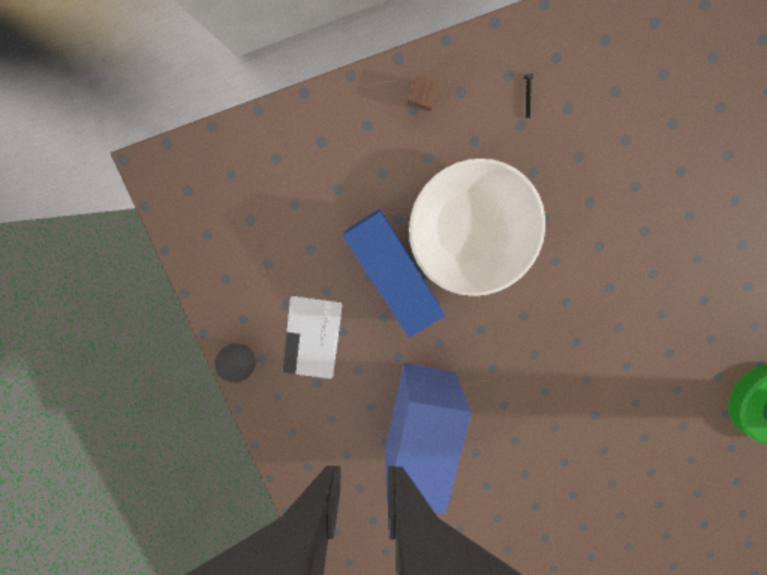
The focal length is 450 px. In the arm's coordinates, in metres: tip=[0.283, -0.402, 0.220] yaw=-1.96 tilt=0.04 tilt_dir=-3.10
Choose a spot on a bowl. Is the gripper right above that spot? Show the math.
Bowl: at (477, 226)
Where the gripper would land: (372, 268)
Offset right in the image ≈ 0.103 m
Offset up in the image ≈ 0.033 m
Image right, in the arm's axes = (cos(yaw), sin(yaw)) = (cos(-1.96), sin(-1.96)) = (-0.379, -0.925)
Image up, in the arm's axes = (-sin(yaw), cos(yaw)) = (0.925, -0.379)
Move = offset right * image right + offset up * image up = 0.103 * (-0.379, -0.925) + 0.033 * (0.925, -0.379) = (-0.009, -0.108) m
New position = tip + move = (0.283, -0.402) + (-0.009, -0.108) = (0.274, -0.510) m
Length of the move = sqrt((-0.009)^2 + (-0.108)^2) = 0.108 m
Lined up (within 0.02 m)? 0.108 >= 0.02, so no
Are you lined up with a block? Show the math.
Block: at (393, 273)
Where the gripper would land: (372, 268)
Offset right in the image ≈ 0.018 m
Offset up in the image ≈ -0.005 m
Image right, in the arm's axes = (cos(yaw), sin(yaw)) = (cos(-1.96), sin(-1.96)) = (-0.379, -0.925)
Image up, in the arm's axes = (-sin(yaw), cos(yaw)) = (0.925, -0.379)
Move = offset right * image right + offset up * image up = 0.018 * (-0.379, -0.925) + (-0.005) * (0.925, -0.379) = (-0.011, -0.015) m
New position = tip + move = (0.283, -0.402) + (-0.011, -0.015) = (0.272, -0.417) m
Length of the move = sqrt((-0.011)^2 + (-0.015)^2) = 0.019 m
Lined up (within 0.02 m)? 0.019 < 0.02, so yes
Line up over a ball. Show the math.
Ball: at (235, 363)
Where the gripper would land: (372, 268)
Offset right in the image ≈ -0.133 m
Offset up in the image ≈ -0.099 m
Image right, in the arm's axes = (cos(yaw), sin(yaw)) = (cos(-1.96), sin(-1.96)) = (-0.379, -0.925)
Image up, in the arm's axes = (-sin(yaw), cos(yaw)) = (0.925, -0.379)
Move = offset right * image right + offset up * image up = -0.133 * (-0.379, -0.925) + (-0.099) * (0.925, -0.379) = (-0.041, 0.161) m
New position = tip + move = (0.283, -0.402) + (-0.041, 0.161) = (0.242, -0.241) m
Length of the move = sqrt((-0.041)^2 + 0.161^2) = 0.166 m
Lined up already (within 0.02 m)? 0.166 >= 0.02, so no
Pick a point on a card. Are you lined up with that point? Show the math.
Card: at (312, 337)
Where the gripper would land: (372, 268)
Offset right in the image ≈ -0.063 m
Offset up in the image ≈ -0.085 m
Image right, in the arm's axes = (cos(yaw), sin(yaw)) = (cos(-1.96), sin(-1.96)) = (-0.379, -0.925)
Image up, in the arm's axes = (-sin(yaw), cos(yaw)) = (0.925, -0.379)
Move = offset right * image right + offset up * image up = -0.063 * (-0.379, -0.925) + (-0.085) * (0.925, -0.379) = (-0.055, 0.090) m
New position = tip + move = (0.283, -0.402) + (-0.055, 0.090) = (0.228, -0.312) m
Length of the move = sqrt((-0.055)^2 + 0.090^2) = 0.105 m
Lined up (within 0.02 m)? 0.105 >= 0.02, so no
